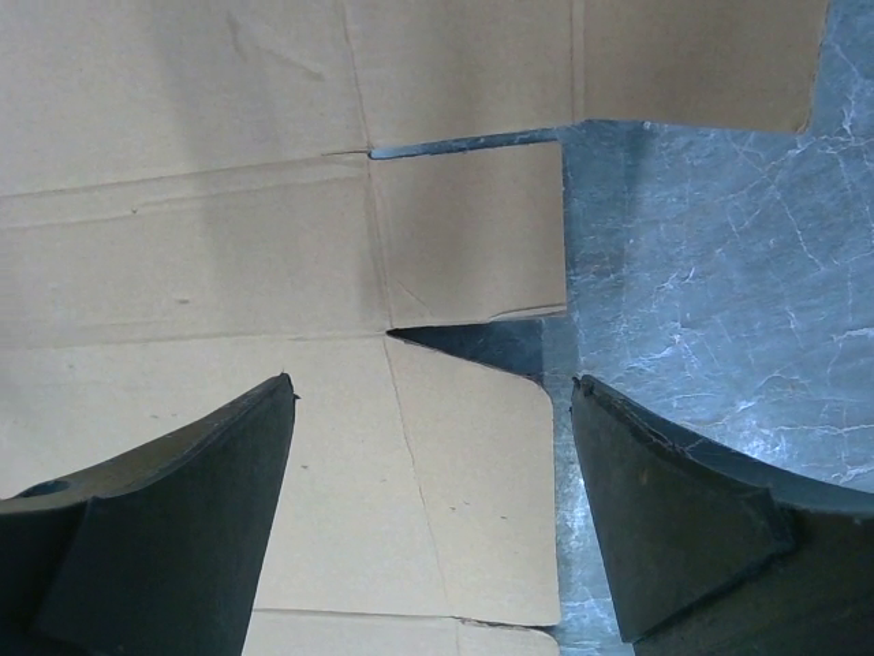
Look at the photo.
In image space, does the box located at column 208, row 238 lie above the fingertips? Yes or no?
Yes
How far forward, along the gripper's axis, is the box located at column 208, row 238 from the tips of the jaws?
About 59 millimeters
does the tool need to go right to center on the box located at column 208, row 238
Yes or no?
No
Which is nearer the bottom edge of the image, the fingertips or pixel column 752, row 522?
Pixel column 752, row 522
